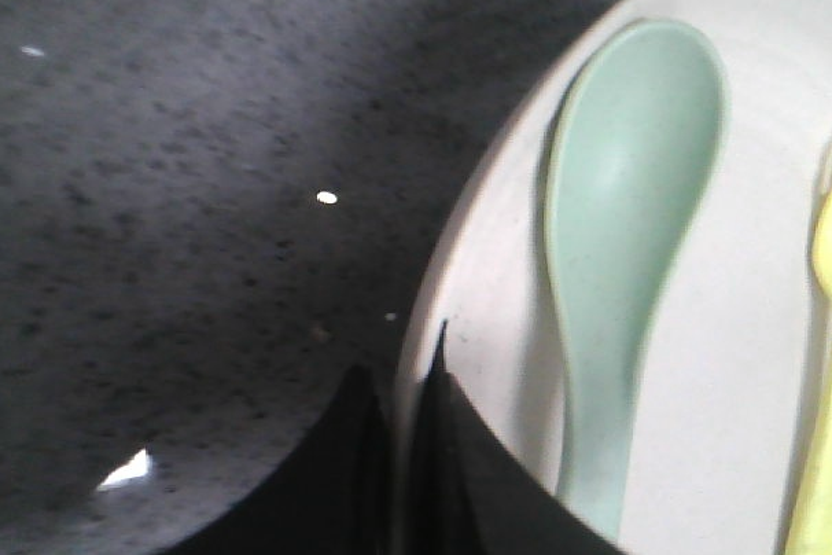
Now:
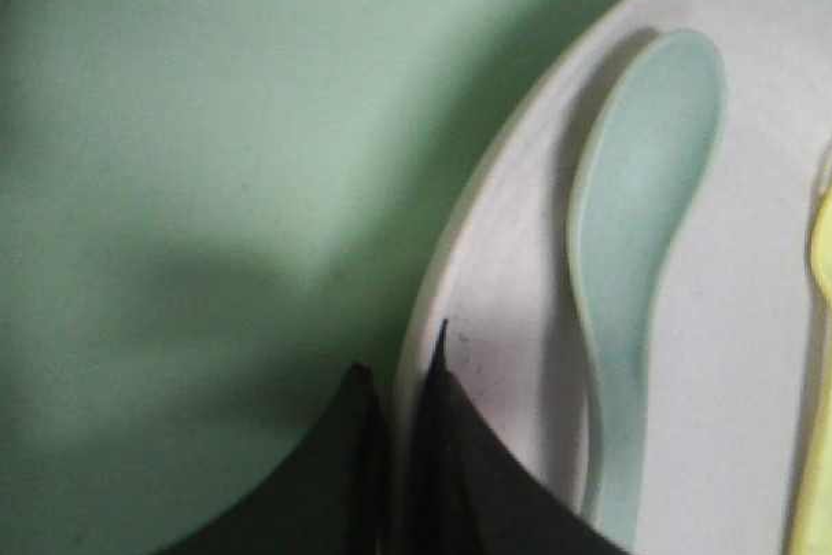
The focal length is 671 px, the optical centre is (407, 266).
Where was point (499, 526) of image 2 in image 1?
on the gripper
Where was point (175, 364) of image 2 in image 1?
hidden
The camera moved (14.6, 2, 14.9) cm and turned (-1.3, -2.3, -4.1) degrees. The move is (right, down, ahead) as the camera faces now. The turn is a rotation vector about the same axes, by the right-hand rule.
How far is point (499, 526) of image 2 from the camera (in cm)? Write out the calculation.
In image 1: it moves with the camera, so can't triangulate
Depth: about 7.3 cm
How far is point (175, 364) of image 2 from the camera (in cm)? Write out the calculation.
In image 1: hidden, so can't triangulate
Depth: about 11.2 cm
